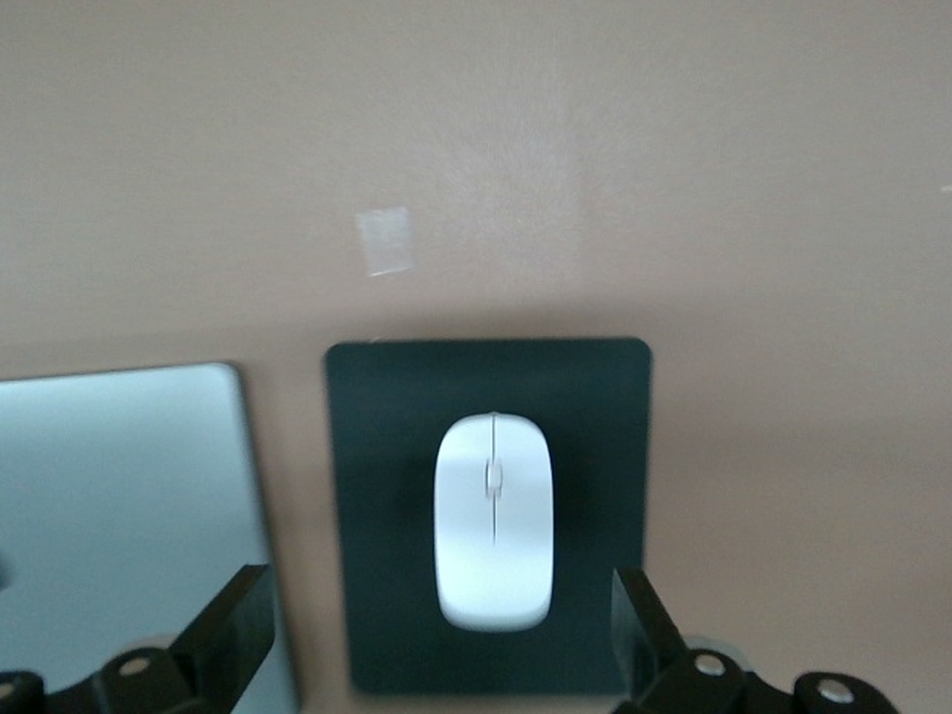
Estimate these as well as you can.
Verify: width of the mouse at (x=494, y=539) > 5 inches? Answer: no
